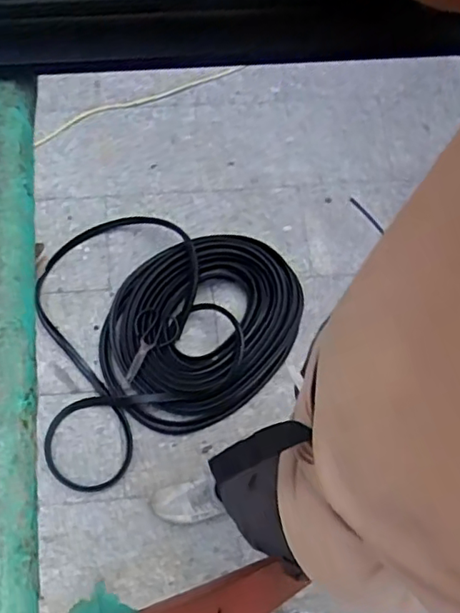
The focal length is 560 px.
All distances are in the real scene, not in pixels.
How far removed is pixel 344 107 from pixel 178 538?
1388mm

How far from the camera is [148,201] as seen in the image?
5.714ft

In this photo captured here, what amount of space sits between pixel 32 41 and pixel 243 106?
4.726 feet

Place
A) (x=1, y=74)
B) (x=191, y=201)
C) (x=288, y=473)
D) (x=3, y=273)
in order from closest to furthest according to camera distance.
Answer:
(x=3, y=273), (x=1, y=74), (x=288, y=473), (x=191, y=201)

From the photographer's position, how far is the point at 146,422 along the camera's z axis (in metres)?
1.475

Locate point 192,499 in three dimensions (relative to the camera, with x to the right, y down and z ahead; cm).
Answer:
(-9.5, 48.9, 136.0)

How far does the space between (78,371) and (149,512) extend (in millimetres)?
433

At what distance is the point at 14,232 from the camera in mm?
480

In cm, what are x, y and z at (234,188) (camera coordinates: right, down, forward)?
(0.9, -35.3, 180.4)

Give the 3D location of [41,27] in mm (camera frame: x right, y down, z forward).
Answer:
(-161, -232, 498)

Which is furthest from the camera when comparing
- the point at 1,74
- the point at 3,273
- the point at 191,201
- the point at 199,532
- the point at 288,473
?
the point at 191,201

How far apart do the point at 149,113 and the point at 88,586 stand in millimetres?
1404

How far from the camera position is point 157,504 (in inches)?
54.93

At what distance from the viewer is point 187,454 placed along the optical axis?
1.479 meters

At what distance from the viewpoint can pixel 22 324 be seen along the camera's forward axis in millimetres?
462

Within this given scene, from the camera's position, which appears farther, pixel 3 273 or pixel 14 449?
pixel 3 273

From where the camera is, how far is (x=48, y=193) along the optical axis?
172.3 cm

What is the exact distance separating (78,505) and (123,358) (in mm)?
413

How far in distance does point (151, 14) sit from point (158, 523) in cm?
122.6

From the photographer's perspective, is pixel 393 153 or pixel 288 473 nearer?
pixel 288 473

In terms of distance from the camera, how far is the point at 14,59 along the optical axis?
51.7 centimetres

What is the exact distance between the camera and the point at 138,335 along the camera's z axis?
1535 millimetres

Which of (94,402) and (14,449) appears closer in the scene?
(14,449)
